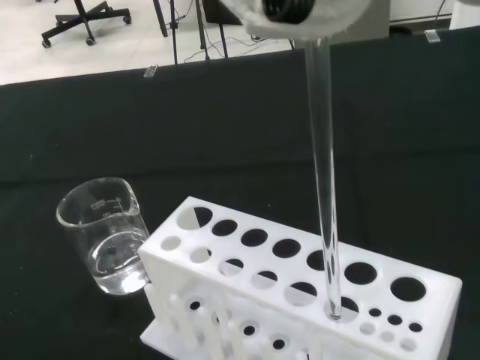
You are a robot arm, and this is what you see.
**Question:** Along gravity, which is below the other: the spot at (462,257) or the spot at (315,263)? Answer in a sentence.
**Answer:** The spot at (462,257) is lower.

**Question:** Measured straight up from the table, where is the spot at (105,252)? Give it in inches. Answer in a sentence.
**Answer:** It's 2.2 inches up.

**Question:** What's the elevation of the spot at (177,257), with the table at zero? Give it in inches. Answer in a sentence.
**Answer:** Its height is 3.6 inches.

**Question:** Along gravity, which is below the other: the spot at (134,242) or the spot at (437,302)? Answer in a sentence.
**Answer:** The spot at (134,242) is lower.

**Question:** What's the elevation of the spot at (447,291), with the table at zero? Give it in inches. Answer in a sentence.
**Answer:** Its height is 3.6 inches.

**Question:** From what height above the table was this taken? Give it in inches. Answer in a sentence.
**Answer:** It's 13.6 inches up.

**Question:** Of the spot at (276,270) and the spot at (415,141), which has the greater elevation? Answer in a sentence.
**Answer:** It's the spot at (276,270).

